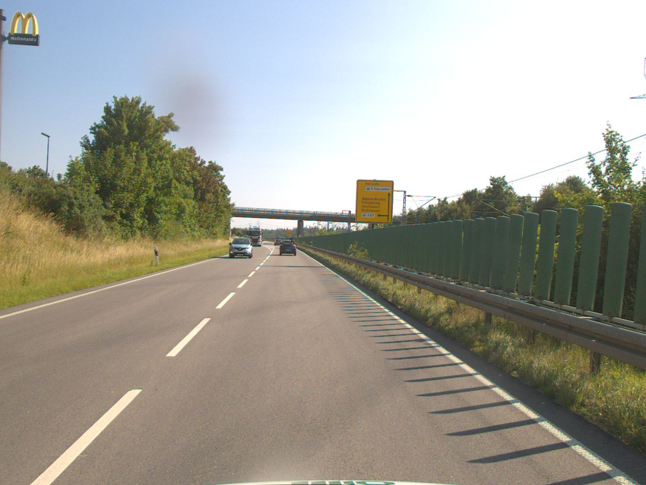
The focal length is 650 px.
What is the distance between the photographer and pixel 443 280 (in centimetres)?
1542

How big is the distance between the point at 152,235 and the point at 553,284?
142 ft

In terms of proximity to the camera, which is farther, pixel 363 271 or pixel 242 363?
pixel 363 271

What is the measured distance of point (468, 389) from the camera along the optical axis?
689cm

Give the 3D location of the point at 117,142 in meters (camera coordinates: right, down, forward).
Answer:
(-14.63, -6.81, 46.04)

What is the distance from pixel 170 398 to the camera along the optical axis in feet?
20.5

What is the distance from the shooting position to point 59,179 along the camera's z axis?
33.5 m

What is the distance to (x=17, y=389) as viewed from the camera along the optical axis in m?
6.39

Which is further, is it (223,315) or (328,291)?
(328,291)

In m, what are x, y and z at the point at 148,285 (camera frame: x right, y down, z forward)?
(-5.49, 1.28, 20.41)

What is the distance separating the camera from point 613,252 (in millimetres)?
7319

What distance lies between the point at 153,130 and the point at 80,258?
20459mm

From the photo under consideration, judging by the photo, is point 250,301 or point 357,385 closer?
point 357,385

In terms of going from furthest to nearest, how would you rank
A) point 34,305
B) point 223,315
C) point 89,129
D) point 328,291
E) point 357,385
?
point 89,129 → point 328,291 → point 34,305 → point 223,315 → point 357,385

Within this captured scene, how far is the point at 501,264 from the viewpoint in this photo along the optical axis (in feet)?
36.8

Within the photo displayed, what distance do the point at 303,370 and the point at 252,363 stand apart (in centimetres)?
75

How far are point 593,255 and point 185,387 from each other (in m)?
4.97

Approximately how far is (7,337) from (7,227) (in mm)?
16394

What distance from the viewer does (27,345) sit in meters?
9.01

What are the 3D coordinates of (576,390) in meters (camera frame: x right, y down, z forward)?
(2.50, 1.39, 6.50)

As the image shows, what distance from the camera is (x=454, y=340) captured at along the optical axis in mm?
10270

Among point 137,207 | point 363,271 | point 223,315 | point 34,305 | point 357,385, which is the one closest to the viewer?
point 357,385

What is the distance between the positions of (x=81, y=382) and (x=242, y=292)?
38.4 ft
